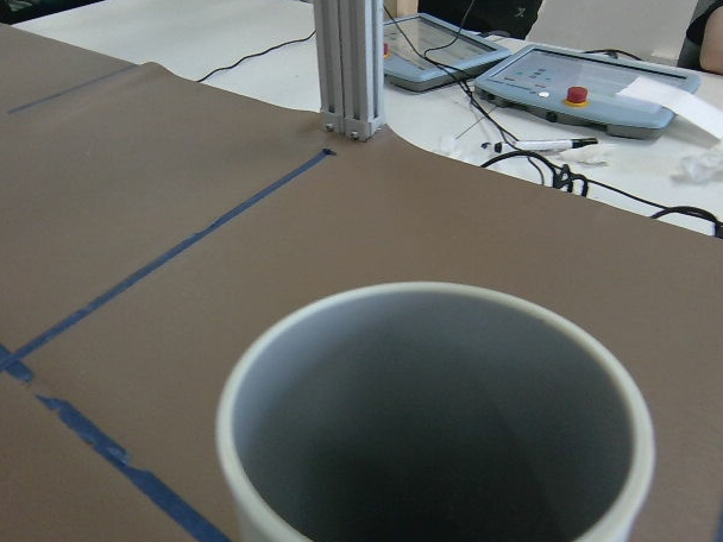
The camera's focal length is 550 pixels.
Relative to the spot at pixel column 438, row 529, the spot at pixel column 87, row 404 is further back by 16 cm.
Out of the spot at pixel column 614, row 453 and the spot at pixel column 602, row 537, closest to the camera is the spot at pixel column 602, row 537.
Between the spot at pixel column 222, row 498 and the spot at pixel column 614, row 453, the distance is 23 cm.
The camera is separated from the spot at pixel column 349, row 155 by 56 cm.
Along the camera's viewing axis, the spot at pixel column 618, row 517 is 9 cm out.
